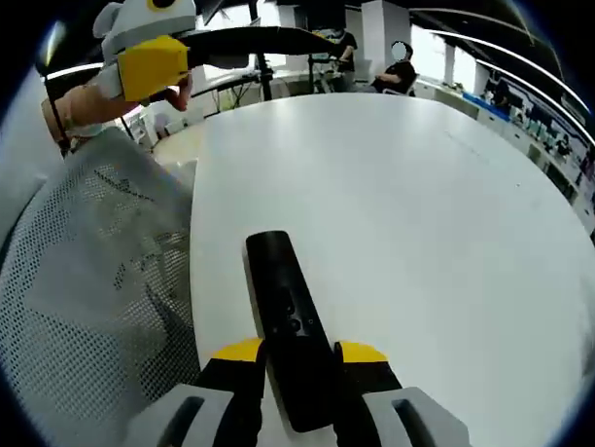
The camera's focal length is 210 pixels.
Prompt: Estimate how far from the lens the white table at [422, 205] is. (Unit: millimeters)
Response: 204 mm

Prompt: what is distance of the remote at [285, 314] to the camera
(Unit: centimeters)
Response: 11.5 cm

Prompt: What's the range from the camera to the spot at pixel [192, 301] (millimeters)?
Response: 145 mm

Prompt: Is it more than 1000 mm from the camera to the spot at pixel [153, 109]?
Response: yes

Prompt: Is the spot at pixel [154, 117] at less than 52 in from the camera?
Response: no

